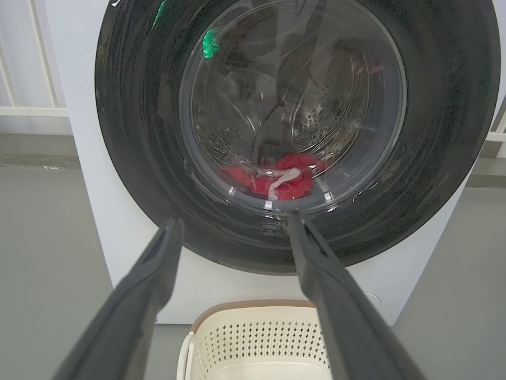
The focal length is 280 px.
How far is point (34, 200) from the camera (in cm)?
90.6
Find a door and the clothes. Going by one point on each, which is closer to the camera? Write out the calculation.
Door: at (444, 118), depth ≈ 31.9 cm
Clothes: at (278, 182), depth ≈ 44.7 cm
Compare the depths: 31.9 < 44.7
Answer: door
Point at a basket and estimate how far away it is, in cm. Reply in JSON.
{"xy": [249, 308], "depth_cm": 47.2}
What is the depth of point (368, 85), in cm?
35.5
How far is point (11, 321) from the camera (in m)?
0.54
